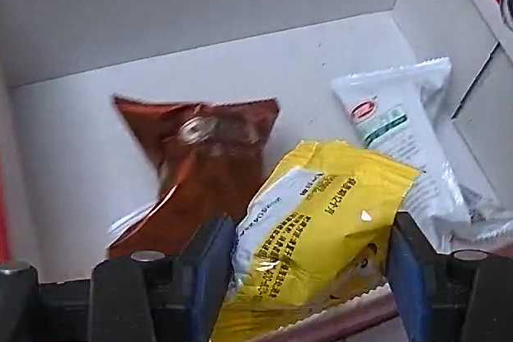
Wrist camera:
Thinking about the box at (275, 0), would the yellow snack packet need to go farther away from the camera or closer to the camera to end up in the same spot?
Farther
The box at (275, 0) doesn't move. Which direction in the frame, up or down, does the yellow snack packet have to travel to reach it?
Up
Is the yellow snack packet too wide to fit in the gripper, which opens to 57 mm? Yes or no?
No
